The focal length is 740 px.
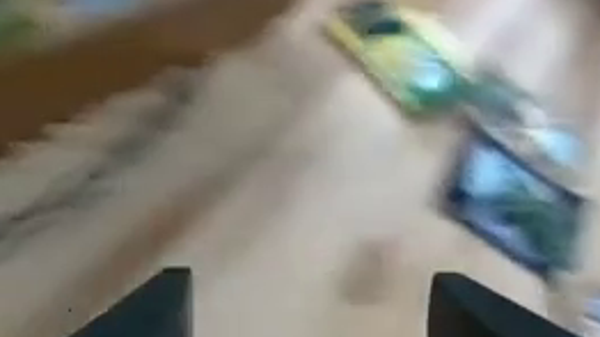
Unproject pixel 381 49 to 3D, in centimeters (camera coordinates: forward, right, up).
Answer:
(39.9, 4.2, 6.3)

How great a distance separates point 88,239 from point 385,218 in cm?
13.3

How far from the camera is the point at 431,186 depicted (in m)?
0.355

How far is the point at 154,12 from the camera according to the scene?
26.3 centimetres

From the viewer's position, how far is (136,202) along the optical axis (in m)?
0.273

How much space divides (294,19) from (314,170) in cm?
10.0

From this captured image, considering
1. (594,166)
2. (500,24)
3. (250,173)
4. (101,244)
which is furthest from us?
(500,24)

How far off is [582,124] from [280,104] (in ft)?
0.690

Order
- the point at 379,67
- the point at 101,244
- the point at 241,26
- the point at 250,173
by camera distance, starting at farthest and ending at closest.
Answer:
the point at 379,67 → the point at 241,26 → the point at 250,173 → the point at 101,244

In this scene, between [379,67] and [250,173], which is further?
[379,67]

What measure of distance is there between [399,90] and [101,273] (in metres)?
0.194

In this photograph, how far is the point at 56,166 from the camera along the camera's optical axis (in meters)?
0.262

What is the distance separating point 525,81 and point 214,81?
0.702 ft

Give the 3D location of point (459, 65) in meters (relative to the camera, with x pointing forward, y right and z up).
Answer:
(0.426, 0.089, 0.058)

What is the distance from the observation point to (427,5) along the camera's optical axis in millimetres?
456

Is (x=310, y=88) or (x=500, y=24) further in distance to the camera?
(x=500, y=24)

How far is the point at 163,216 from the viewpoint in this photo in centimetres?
27.6

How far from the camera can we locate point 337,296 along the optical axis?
0.290 meters

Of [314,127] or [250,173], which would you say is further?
[314,127]

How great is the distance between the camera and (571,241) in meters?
0.374

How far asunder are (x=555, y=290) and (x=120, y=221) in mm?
203

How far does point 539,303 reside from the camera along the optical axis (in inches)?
13.31

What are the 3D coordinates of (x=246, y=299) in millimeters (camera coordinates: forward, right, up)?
(270, -20, -48)
